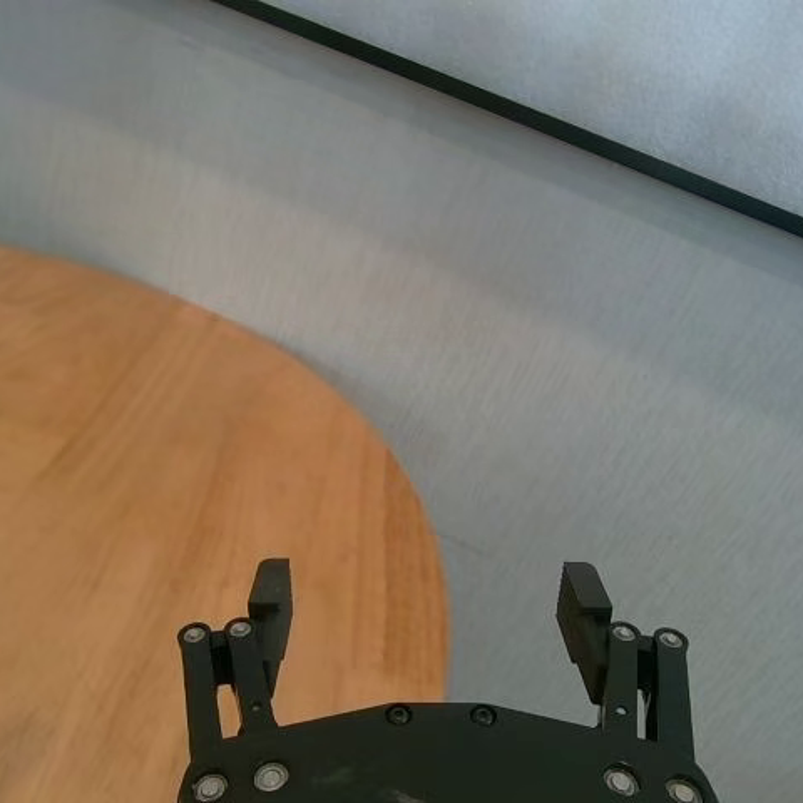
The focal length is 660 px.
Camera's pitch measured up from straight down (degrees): 64°
